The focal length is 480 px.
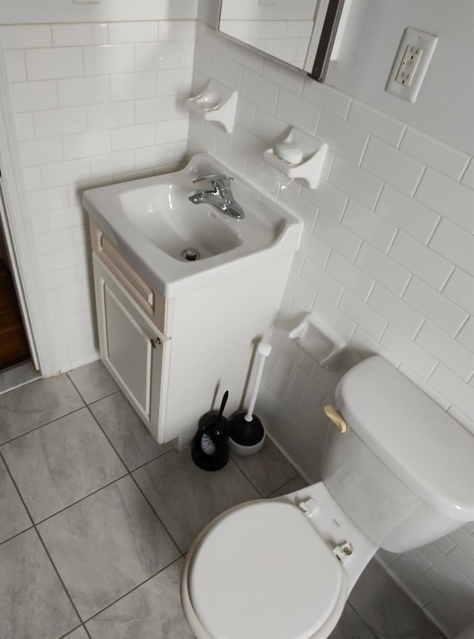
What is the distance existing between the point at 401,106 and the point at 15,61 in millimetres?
973

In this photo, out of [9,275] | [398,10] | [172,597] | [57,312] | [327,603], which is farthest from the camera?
[9,275]

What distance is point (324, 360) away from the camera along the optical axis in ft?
4.71

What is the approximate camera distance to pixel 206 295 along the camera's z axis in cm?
133

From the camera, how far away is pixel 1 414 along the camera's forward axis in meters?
1.85

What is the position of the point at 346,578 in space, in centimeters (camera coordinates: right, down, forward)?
(27, 64, 120)

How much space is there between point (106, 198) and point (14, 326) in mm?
873

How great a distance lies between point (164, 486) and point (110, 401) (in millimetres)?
432

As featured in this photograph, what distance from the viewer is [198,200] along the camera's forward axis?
4.81 ft

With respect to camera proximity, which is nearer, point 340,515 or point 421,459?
point 421,459

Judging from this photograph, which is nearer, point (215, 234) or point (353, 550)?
point (353, 550)

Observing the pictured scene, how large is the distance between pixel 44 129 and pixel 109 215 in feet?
1.01

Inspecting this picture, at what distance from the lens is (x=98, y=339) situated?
6.69ft

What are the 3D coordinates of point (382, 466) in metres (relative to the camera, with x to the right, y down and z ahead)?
(0.34, 0.34, 1.13)

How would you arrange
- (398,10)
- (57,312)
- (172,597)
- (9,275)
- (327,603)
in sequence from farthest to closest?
1. (9,275)
2. (57,312)
3. (172,597)
4. (327,603)
5. (398,10)

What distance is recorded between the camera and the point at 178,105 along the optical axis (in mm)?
1612

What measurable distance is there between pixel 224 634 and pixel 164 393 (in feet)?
2.24

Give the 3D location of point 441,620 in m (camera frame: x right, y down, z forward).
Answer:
(0.63, 0.93, 1.49)

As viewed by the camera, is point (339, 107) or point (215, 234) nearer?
point (339, 107)

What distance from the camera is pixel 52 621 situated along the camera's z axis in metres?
1.38

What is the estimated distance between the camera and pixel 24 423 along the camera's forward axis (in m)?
1.83

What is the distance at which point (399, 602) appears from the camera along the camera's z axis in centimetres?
156

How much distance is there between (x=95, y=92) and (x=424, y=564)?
1.71 m
